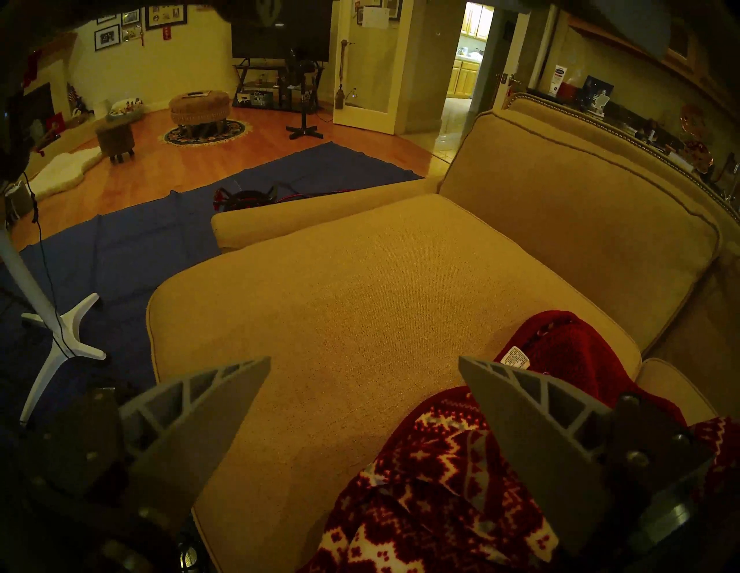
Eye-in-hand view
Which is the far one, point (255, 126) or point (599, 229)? Point (255, 126) sits farther back.
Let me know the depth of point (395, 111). 3.05 m or so.
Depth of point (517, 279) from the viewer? About 0.47 m from the camera.
